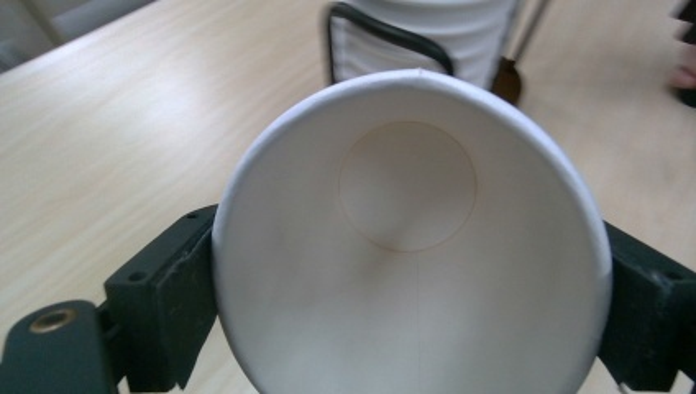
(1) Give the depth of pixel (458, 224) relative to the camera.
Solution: around 117 millimetres
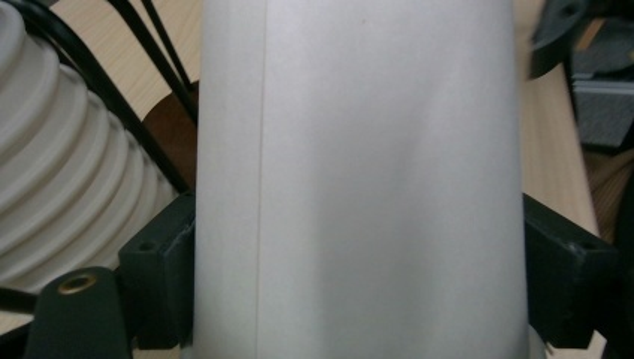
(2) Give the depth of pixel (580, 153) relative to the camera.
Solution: around 196 millimetres
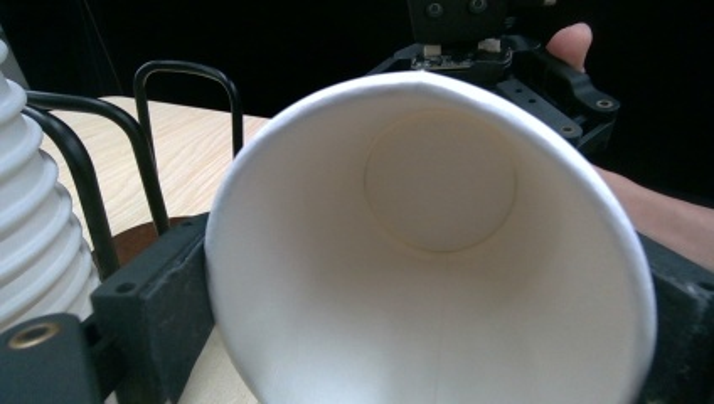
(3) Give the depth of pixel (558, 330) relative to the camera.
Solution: around 69 millimetres
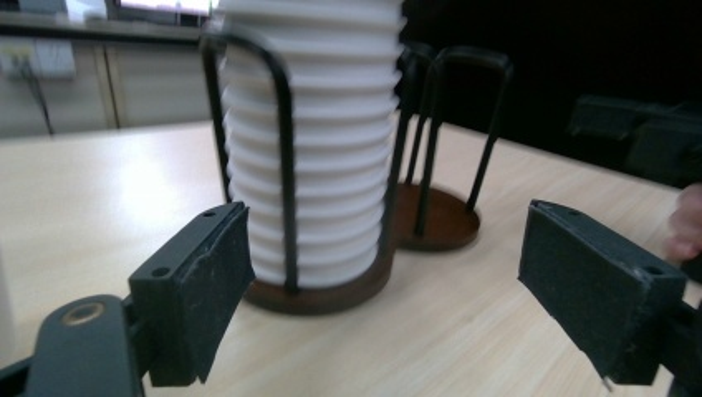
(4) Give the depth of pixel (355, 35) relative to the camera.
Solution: around 142 millimetres
